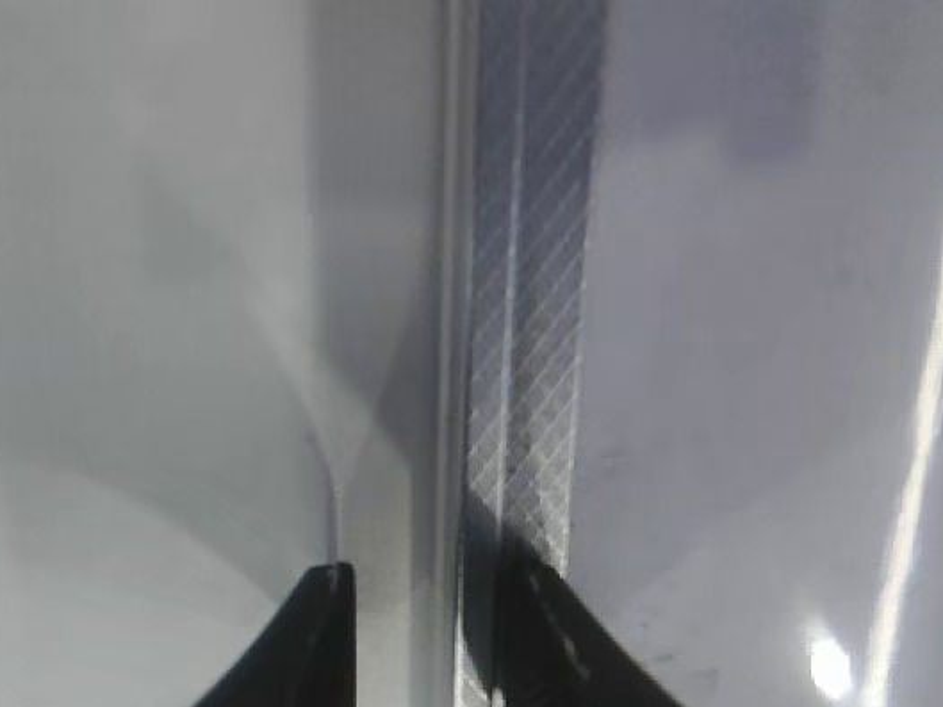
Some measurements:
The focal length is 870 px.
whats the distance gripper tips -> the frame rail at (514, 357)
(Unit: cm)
~4.2 cm
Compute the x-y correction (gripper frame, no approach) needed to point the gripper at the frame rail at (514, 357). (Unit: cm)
right 1.0 cm / up 4.0 cm
